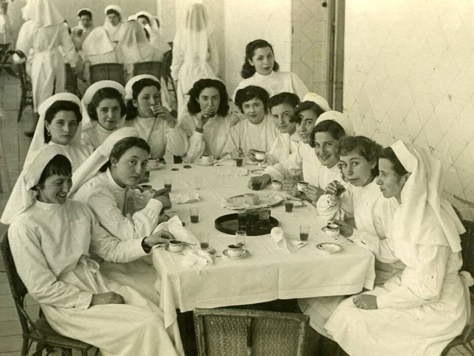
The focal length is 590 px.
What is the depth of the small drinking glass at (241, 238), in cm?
333.0
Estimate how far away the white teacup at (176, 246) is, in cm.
323.6
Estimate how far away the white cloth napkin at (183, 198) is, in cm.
428.9
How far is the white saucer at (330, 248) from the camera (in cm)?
328.3
